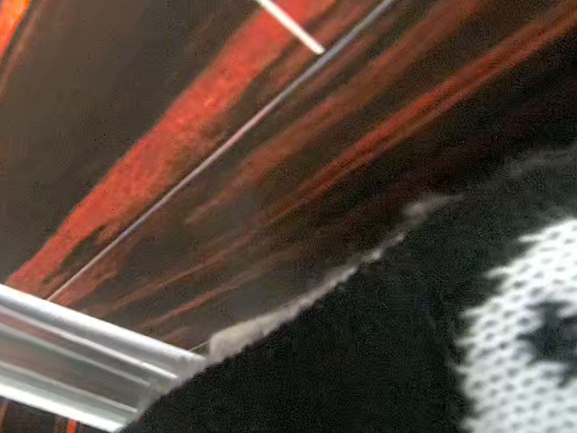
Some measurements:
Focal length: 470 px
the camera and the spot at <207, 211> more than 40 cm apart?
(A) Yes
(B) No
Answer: (B)
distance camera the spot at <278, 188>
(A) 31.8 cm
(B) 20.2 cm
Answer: (B)
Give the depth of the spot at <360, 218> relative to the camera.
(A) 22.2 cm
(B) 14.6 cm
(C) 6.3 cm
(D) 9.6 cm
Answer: (A)
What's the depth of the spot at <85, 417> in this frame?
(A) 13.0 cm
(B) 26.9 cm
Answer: (B)
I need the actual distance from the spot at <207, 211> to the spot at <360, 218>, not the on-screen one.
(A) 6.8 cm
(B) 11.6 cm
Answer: (A)
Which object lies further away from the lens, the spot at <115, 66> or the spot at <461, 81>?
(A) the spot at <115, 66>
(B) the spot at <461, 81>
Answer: (B)
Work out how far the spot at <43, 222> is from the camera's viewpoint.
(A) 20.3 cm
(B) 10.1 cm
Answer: (A)
